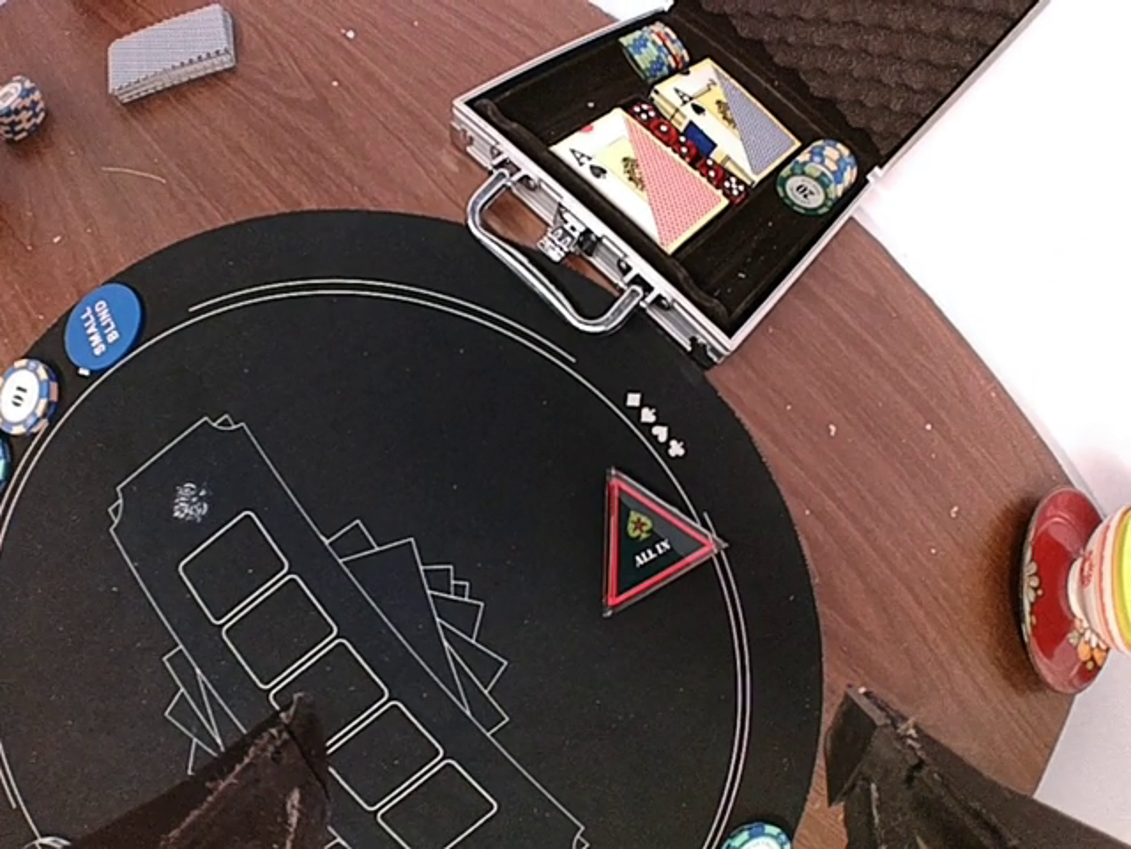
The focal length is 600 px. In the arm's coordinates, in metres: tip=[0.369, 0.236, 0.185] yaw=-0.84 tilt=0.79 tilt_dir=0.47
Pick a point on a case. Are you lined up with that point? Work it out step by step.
Case: at (854, 71)
Where the gripper would land if it went straight down: (488, 671)
Gap right in the picture ≈ 0.211 m
Gap up in the picture ≈ 0.344 m
Picture right, in the arm's axes = (cos(yaw), sin(yaw)) = (cos(-0.84), sin(-0.84)) = (0.667, -0.745)
Picture up, in the arm's axes = (-sin(yaw), cos(yaw)) = (0.745, 0.667)
Move = gap right × picture right + gap up × picture up = 0.211 × (0.667, -0.745) + 0.344 × (0.745, 0.667) = (0.397, 0.072) m
Goal = tip + move = (0.369, 0.236) + (0.397, 0.072) = (0.766, 0.308) m
Distance to move = √(0.397² + 0.072²) = 0.403 m
Lined up (within 0.02 m)? 0.403 ≥ 0.02, so no
